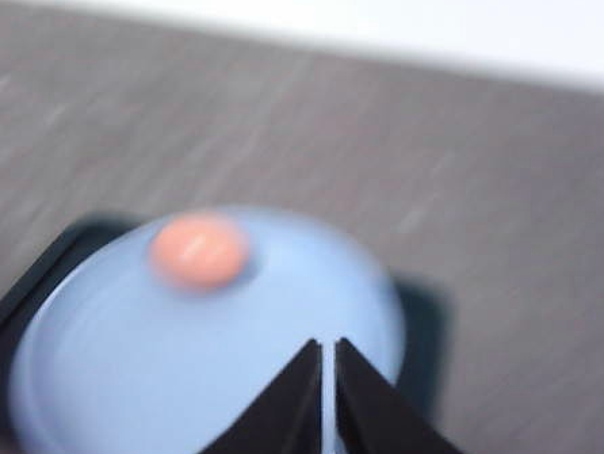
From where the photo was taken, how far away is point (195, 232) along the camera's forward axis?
1.217 ft

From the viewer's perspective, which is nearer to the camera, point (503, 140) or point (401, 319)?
point (401, 319)

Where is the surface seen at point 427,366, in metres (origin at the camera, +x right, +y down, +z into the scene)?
(0.072, 0.080, 0.353)

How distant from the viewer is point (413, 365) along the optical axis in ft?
1.165

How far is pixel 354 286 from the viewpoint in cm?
37.5

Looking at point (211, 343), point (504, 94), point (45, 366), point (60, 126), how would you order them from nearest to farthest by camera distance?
1. point (45, 366)
2. point (211, 343)
3. point (60, 126)
4. point (504, 94)

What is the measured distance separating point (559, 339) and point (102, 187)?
1.137ft

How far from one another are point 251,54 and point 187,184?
0.235m

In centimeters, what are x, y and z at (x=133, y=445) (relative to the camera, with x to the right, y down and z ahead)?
(-8.3, 10.8, 31.1)

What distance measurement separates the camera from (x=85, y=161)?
1.664 ft

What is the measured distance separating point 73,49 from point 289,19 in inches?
9.16

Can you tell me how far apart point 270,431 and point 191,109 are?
51.9 cm

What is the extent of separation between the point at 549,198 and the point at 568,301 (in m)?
0.115

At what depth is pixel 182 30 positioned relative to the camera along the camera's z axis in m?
0.703

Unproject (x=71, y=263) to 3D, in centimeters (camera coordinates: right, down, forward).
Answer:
(-15.1, 2.4, 41.0)

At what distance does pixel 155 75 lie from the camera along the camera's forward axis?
2.040 feet

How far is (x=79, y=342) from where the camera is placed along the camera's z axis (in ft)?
1.152

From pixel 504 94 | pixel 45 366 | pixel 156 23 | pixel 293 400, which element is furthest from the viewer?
pixel 156 23

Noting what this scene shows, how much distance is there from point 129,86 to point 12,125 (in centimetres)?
11.4

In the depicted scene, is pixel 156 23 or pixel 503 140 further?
pixel 156 23

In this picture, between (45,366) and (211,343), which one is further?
(211,343)

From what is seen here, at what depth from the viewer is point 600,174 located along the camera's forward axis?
517mm

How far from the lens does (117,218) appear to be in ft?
1.487
